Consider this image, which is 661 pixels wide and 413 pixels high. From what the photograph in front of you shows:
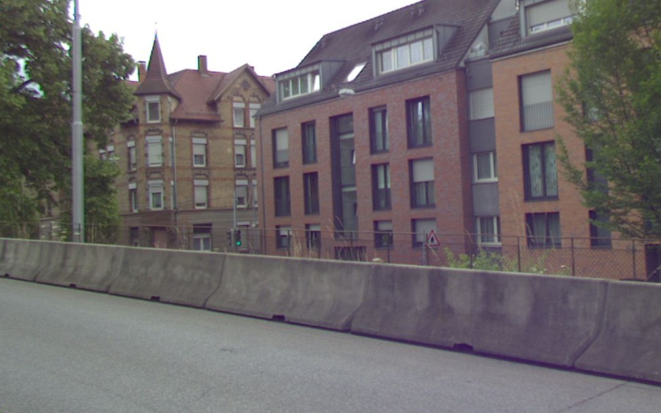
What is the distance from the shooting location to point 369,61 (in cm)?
3578

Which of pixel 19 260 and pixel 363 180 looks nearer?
pixel 19 260

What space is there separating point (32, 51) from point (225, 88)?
31311 mm

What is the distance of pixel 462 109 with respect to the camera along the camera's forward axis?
29339 millimetres

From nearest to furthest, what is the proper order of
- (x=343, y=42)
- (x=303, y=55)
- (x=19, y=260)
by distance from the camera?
(x=19, y=260), (x=343, y=42), (x=303, y=55)

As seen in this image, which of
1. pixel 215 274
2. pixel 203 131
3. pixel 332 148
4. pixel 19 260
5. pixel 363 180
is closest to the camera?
pixel 215 274

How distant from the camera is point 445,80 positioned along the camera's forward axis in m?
29.5

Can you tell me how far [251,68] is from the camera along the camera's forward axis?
55.7 m

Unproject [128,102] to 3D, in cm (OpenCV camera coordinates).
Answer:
(-783, -401, 2746)

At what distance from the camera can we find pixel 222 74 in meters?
58.9

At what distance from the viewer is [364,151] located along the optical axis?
33.9m

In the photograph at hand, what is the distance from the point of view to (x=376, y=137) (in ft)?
110

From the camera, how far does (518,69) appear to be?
26574mm

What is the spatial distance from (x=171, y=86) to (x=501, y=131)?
3295 centimetres

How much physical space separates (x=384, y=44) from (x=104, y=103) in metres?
13.5

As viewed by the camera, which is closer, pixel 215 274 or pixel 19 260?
pixel 215 274

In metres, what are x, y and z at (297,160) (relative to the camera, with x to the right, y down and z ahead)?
(-1.80, -2.52, 38.35)

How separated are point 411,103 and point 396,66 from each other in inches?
92.6

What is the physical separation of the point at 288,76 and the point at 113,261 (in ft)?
94.1

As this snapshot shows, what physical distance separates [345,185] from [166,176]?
20116mm

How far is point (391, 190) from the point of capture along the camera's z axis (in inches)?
1275

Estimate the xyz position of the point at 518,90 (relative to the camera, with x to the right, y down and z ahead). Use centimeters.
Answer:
(768, -458, 2668)

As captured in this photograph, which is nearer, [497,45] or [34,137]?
[34,137]
